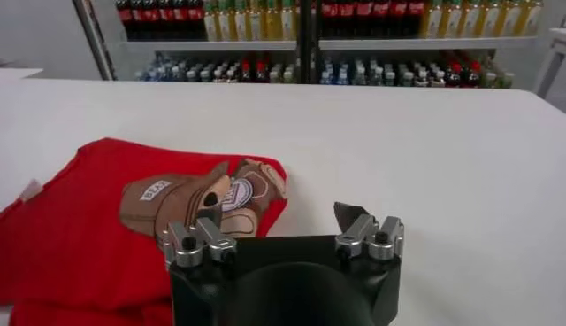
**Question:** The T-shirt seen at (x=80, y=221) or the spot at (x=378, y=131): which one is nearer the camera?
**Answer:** The T-shirt seen at (x=80, y=221)

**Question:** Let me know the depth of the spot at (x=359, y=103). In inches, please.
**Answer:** Roughly 22.0 inches

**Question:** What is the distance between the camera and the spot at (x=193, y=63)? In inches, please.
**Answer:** Roughly 64.9 inches

